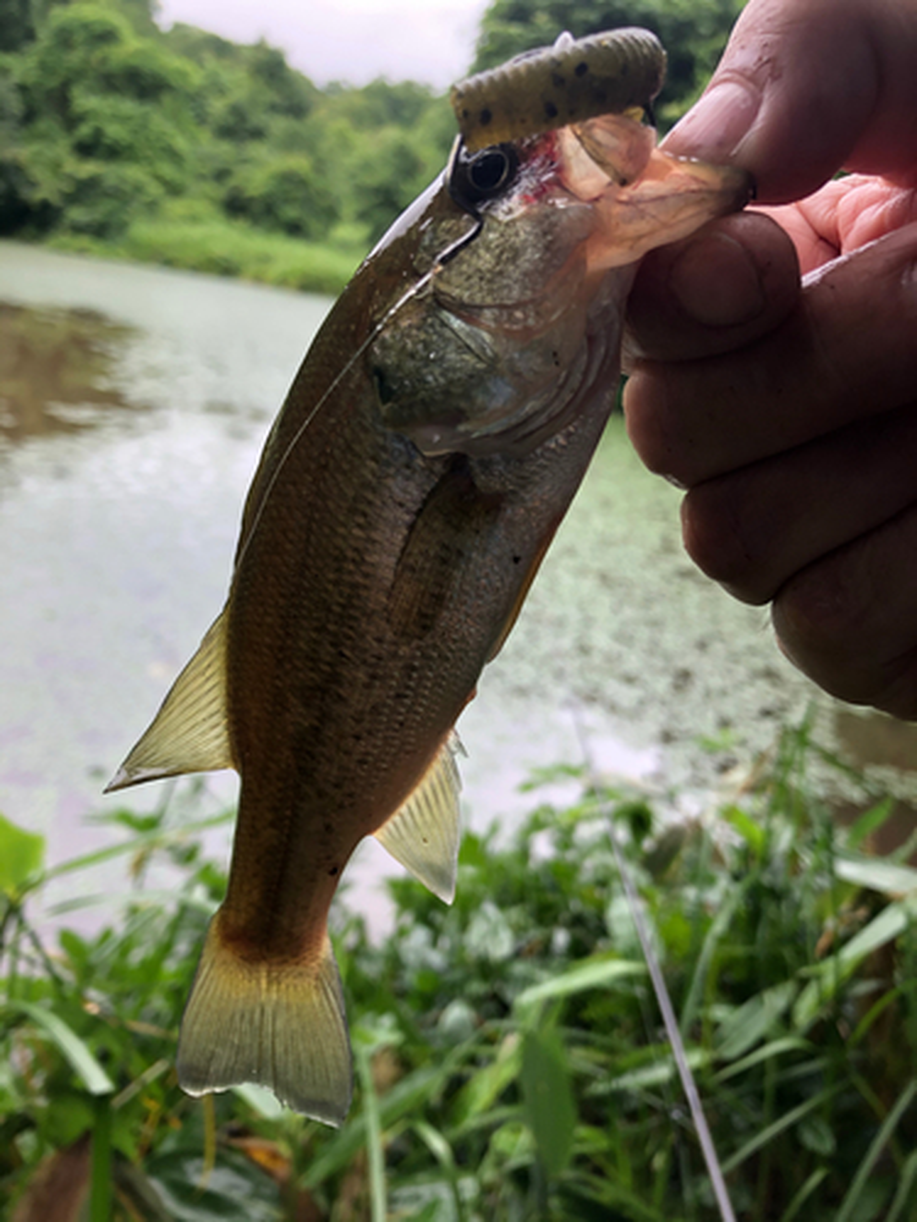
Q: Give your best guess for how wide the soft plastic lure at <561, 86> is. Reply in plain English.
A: The span of the soft plastic lure at <561, 86> from edge to edge is 1.7 centimeters.
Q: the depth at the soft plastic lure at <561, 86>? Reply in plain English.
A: In this image, the depth of the soft plastic lure at <561, 86> is roughly 25.0 centimeters.
